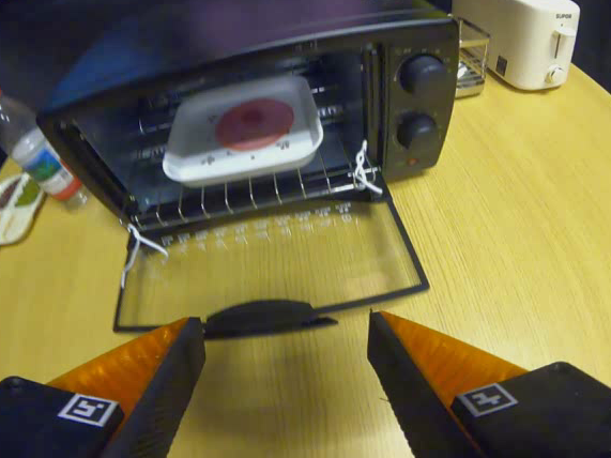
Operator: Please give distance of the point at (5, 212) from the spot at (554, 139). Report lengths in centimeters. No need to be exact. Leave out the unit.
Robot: 77
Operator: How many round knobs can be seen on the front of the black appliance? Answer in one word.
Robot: Two
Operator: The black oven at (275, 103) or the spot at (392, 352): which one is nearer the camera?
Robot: spot at (392, 352)
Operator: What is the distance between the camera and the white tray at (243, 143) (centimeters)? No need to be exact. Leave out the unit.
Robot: 31
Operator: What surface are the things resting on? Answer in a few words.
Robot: A light wooden tabletop
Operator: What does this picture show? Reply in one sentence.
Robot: A gripper with black and orange fingers faces an open black toaster oven with a white tray inside, and other items stand nearby.
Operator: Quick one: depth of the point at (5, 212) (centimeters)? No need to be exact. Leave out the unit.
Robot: 37
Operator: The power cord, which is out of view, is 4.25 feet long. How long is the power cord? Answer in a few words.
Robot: 4.25 feet
